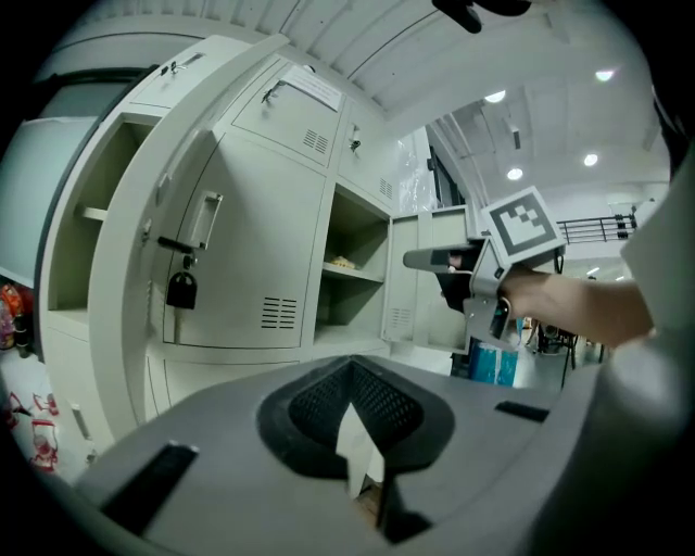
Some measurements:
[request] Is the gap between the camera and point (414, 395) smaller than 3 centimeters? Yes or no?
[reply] no
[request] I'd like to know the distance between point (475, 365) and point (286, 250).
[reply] approximately 163.4 centimeters
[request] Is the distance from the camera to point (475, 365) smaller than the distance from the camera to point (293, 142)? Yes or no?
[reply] no
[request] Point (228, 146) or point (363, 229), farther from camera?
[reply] point (363, 229)
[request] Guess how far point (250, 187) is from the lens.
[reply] approximately 27.2 centimeters
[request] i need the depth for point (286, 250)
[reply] approximately 31.9 centimeters
